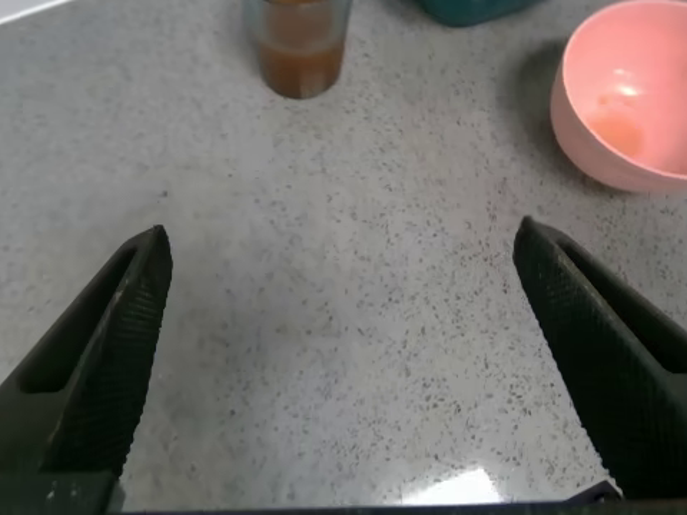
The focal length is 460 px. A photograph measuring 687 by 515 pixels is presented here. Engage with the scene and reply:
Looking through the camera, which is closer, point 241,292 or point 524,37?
point 241,292

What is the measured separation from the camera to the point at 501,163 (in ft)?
1.267

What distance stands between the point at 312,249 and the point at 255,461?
0.155 meters

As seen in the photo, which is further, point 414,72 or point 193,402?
point 414,72

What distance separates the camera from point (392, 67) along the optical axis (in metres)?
0.410

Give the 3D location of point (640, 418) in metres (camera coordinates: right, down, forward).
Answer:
(0.051, 0.028, 0.083)

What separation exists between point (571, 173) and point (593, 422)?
1.103ft

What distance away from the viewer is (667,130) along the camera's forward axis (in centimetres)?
38.2

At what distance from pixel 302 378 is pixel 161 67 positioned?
0.970 feet

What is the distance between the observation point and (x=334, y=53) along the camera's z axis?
355mm

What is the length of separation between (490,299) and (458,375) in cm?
6.1

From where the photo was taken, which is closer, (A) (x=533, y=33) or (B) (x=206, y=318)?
(B) (x=206, y=318)

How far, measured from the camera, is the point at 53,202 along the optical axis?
1.156 feet

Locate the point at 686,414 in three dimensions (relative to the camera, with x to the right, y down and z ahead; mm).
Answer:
(52, 24, 74)

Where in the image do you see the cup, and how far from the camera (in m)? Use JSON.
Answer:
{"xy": [298, 42], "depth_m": 0.325}

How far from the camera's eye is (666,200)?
1.259 feet

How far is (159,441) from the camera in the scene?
305 millimetres

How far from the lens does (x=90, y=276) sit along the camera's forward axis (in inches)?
13.25
